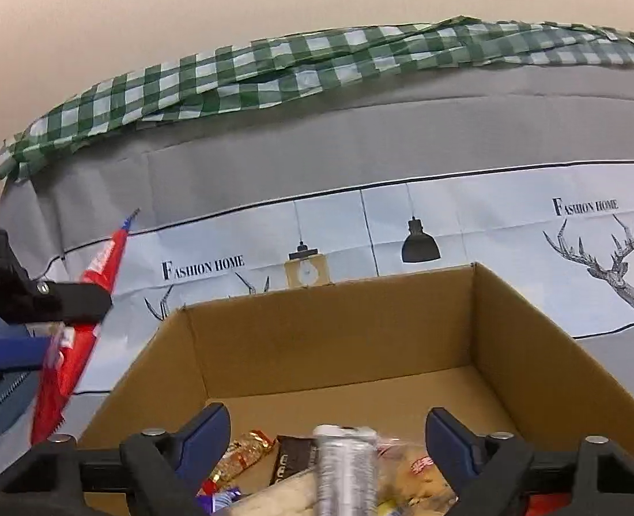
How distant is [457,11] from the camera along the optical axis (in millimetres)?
729

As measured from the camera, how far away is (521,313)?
28.3 cm

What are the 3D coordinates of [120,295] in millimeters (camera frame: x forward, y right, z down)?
(625, -308, 52)

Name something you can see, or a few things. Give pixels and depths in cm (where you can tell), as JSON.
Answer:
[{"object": "red packet", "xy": [71, 351], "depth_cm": 18.1}, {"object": "green checked cloth", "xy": [331, 58], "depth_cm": 63.1}, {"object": "cardboard box", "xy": [561, 363], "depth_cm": 22.4}, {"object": "silver snack packet", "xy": [345, 478]}]

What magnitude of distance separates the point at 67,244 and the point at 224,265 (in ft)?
0.89

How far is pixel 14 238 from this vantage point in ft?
1.96

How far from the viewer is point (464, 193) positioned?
2.045 feet

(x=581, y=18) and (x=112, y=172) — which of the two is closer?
(x=112, y=172)

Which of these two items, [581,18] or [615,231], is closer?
[615,231]

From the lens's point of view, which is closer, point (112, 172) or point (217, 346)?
point (217, 346)

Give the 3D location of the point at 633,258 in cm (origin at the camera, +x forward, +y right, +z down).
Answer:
(56.0, 50.6, -1.7)

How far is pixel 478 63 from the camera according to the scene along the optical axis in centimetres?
62.3

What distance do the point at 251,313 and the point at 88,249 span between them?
0.40 meters

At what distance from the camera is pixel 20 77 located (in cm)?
74.9

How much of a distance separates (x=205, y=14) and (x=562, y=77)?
2.191 feet

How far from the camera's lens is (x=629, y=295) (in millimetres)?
505

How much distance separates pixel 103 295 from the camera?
17.3 cm

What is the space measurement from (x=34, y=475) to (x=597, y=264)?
2.313 ft
